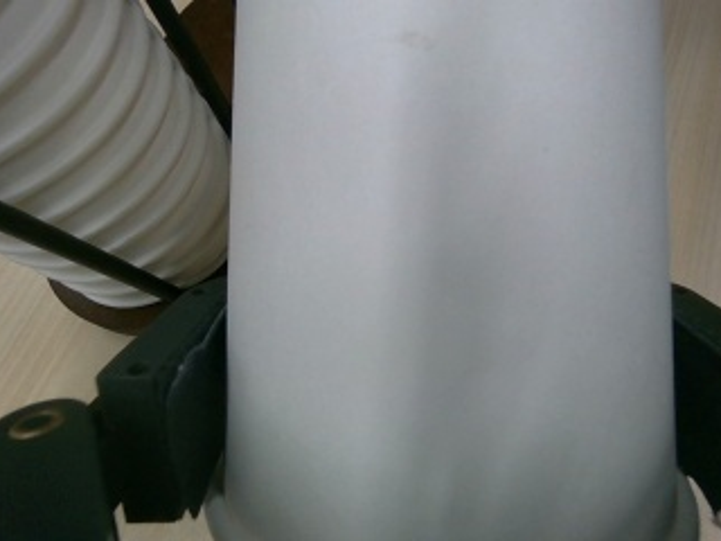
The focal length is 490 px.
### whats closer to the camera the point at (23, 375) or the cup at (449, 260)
the cup at (449, 260)

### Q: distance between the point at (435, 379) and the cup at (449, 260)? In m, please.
0.014 m

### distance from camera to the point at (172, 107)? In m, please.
0.153 m

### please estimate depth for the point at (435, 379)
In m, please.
0.056 m

